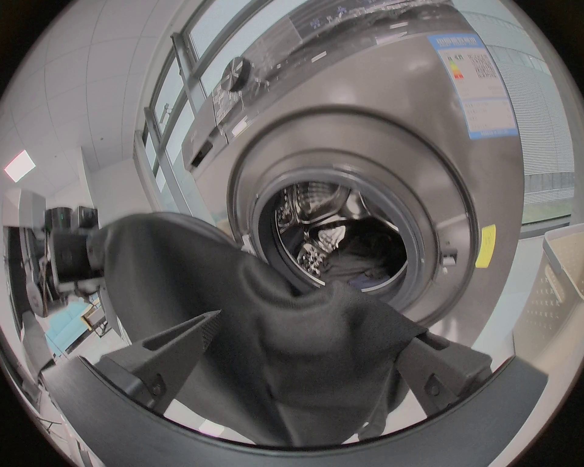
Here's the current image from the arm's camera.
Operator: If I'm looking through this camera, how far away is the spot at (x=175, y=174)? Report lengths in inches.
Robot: Roughly 82.0 in from the viewpoint.
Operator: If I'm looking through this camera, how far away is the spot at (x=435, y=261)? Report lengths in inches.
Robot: Roughly 6.3 in from the viewpoint.
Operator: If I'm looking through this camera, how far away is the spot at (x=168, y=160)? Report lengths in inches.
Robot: Roughly 79.5 in from the viewpoint.
